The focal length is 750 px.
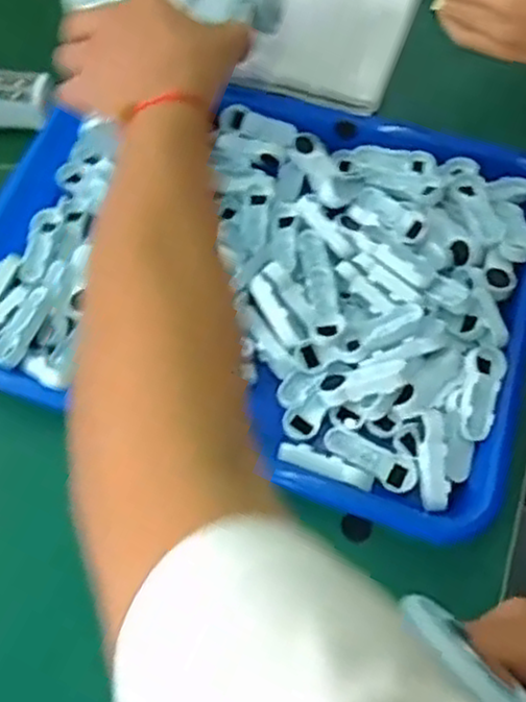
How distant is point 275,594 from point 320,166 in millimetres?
345

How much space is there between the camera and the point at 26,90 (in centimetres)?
49.6

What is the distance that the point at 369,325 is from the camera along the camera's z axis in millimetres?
423

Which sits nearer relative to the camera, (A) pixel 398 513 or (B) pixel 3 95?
(A) pixel 398 513

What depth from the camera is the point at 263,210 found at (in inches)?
18.23

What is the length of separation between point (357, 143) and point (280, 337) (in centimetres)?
14.9

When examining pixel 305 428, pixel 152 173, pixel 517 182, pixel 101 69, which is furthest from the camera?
pixel 517 182

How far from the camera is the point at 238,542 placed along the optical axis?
0.192 metres

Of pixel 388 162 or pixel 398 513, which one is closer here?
pixel 398 513

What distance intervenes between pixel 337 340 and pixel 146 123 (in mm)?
164

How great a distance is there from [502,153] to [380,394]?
182 millimetres

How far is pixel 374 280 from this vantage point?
0.433 meters

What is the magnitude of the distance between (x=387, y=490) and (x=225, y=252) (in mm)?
162

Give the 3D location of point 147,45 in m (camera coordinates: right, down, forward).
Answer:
(-0.056, -0.150, 0.353)

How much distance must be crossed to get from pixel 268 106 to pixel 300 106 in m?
0.021

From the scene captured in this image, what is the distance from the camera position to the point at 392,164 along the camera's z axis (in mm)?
479

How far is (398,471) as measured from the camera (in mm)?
417

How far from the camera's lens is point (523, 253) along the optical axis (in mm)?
433

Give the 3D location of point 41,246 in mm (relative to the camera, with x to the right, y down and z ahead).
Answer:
(-138, -65, 459)

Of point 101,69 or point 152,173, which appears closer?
point 152,173

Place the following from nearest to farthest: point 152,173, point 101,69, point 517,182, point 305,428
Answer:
1. point 152,173
2. point 101,69
3. point 305,428
4. point 517,182

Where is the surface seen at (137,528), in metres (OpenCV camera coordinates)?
(-0.037, 0.052, 0.227)

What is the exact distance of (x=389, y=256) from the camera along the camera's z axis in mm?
431
